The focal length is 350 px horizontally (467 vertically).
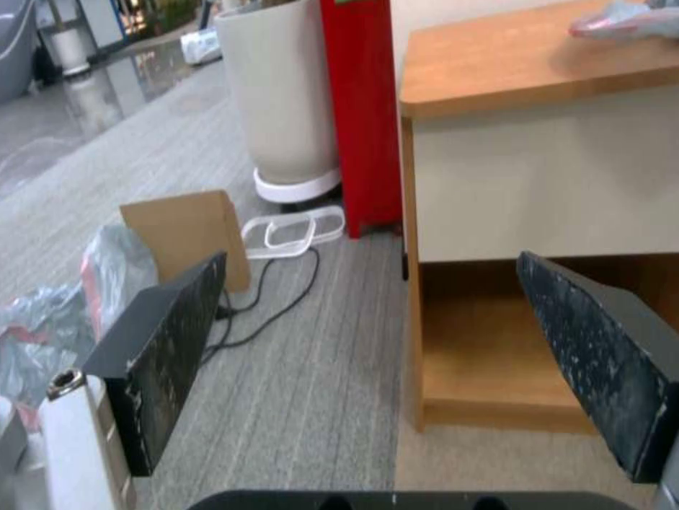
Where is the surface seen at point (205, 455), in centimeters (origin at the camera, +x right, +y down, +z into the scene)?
(-24.7, 27.6, 64.2)

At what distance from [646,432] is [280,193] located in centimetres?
108.4

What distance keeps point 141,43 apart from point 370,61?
19.650 ft

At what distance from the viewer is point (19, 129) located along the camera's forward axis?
2.963 metres

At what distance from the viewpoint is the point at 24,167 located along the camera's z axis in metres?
2.194

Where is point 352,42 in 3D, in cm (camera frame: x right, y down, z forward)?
(2.9, -37.0, 81.0)

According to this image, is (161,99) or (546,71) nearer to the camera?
(546,71)

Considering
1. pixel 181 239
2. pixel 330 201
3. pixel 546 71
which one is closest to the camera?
pixel 546 71

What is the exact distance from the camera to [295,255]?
102.0 centimetres

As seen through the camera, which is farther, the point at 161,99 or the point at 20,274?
the point at 161,99

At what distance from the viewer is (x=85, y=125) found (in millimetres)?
2666

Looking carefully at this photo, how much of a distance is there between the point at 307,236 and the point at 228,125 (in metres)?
1.211

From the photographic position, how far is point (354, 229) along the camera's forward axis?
1.029 meters

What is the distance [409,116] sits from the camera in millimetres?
370

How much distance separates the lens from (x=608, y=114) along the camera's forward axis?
1.112 feet

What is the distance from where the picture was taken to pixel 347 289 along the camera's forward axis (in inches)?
35.05

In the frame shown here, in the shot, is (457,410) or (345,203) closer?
(457,410)

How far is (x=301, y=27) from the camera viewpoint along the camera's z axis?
0.910m

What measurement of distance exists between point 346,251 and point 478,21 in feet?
1.790

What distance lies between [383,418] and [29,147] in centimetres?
309.9

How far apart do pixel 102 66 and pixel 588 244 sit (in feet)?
19.635

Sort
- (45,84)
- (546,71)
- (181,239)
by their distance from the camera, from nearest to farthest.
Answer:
1. (546,71)
2. (181,239)
3. (45,84)

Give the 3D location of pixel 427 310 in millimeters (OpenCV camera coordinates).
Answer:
(174, 82, 692)
